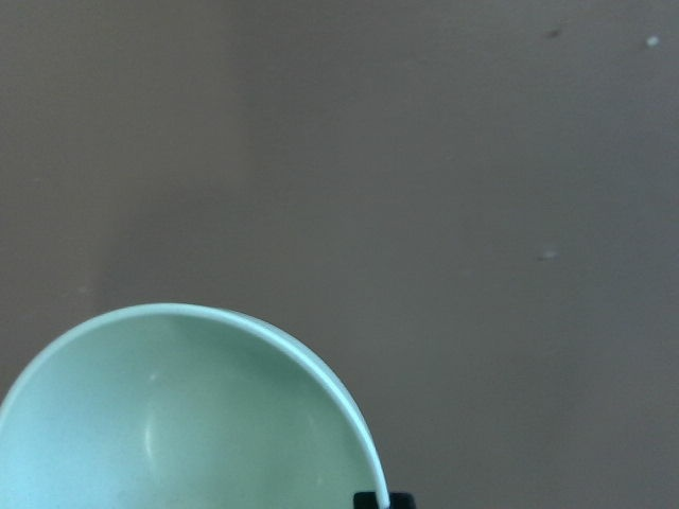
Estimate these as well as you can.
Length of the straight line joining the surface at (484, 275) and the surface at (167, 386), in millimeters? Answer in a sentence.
The distance of the surface at (484, 275) from the surface at (167, 386) is about 139mm.
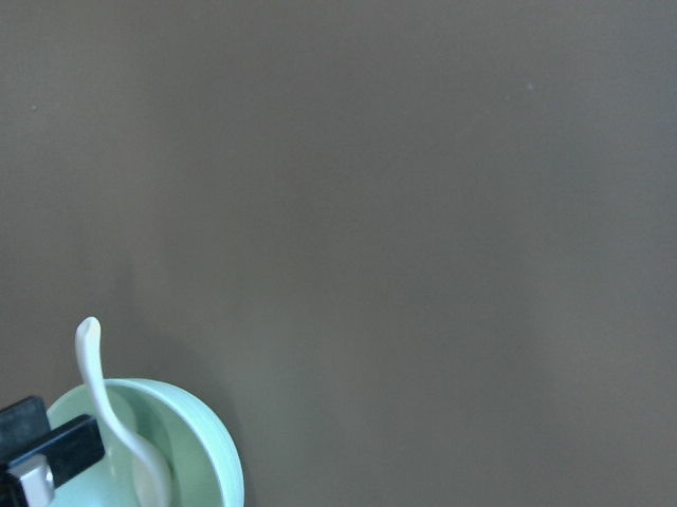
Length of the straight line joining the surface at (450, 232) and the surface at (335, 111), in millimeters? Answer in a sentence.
The distance of the surface at (450, 232) from the surface at (335, 111) is about 96mm.
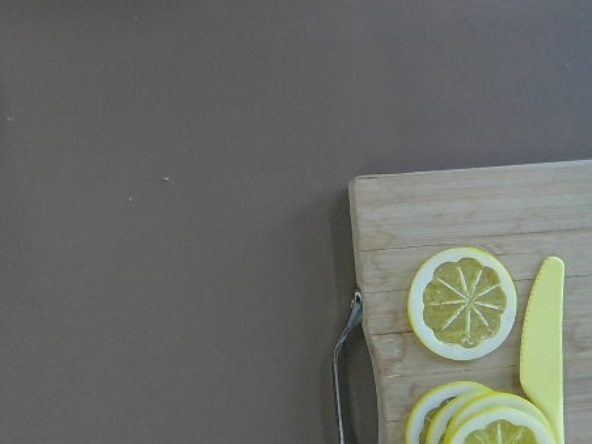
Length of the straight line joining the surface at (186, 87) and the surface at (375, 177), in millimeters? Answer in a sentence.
The distance of the surface at (186, 87) from the surface at (375, 177) is about 116mm.
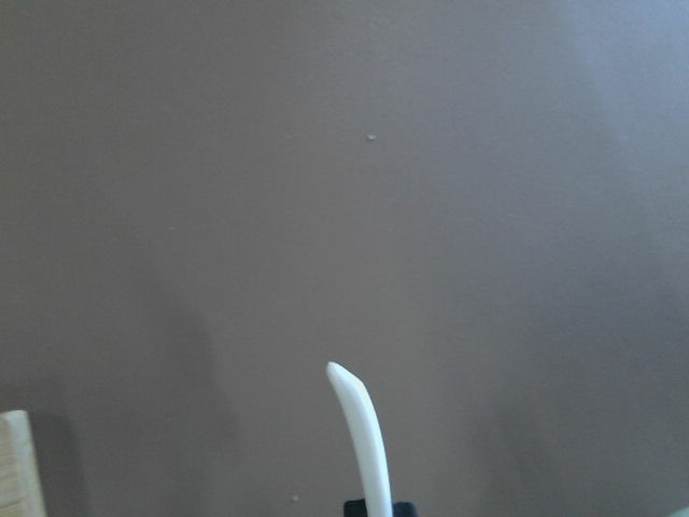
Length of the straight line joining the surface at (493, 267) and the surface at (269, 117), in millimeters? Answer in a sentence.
The distance of the surface at (493, 267) from the surface at (269, 117) is about 135mm.
